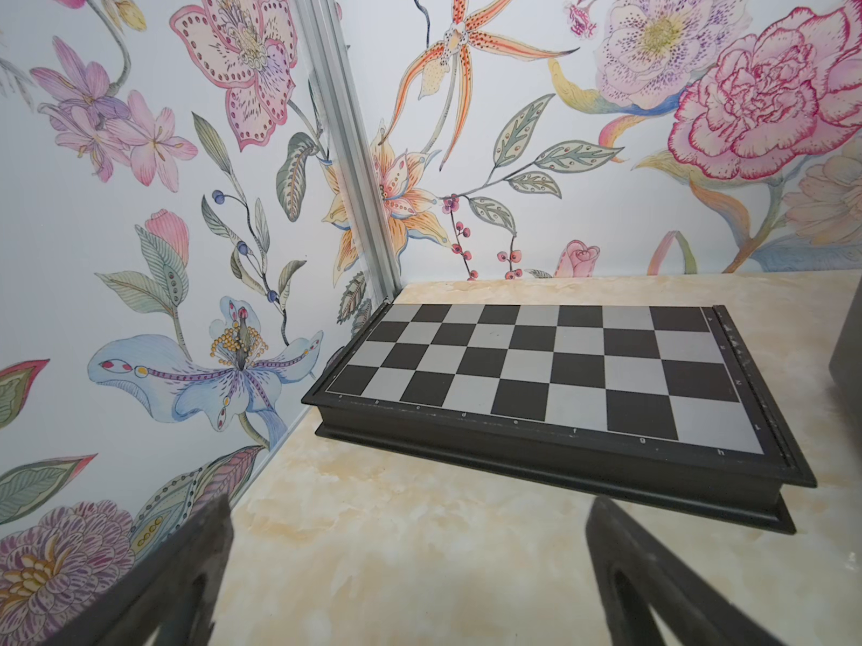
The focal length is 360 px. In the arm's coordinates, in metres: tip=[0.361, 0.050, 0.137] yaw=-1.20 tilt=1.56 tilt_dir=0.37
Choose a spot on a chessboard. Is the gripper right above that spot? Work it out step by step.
Chessboard: at (543, 369)
Where the gripper would land: below the picture
Offset right in the picture ≈ 0.084 m
Offset up in the picture ≈ 0.165 m
Picture right, in the arm's axes = (cos(yaw), sin(yaw)) = (cos(-1.20), sin(-1.20)) = (0.362, -0.932)
Picture up, in the arm's axes = (-sin(yaw), cos(yaw)) = (0.932, 0.362)
Move = offset right × picture right + offset up × picture up = 0.084 × (0.362, -0.932) + 0.165 × (0.932, 0.362) = (0.184, -0.019) m
Goal = tip + move = (0.361, 0.050) + (0.184, -0.019) = (0.545, 0.031) m
Length of the move = √(0.184² + (-0.019)²) = 0.185 m
Lined up (within 0.02 m)? 0.185 ≥ 0.02, so no
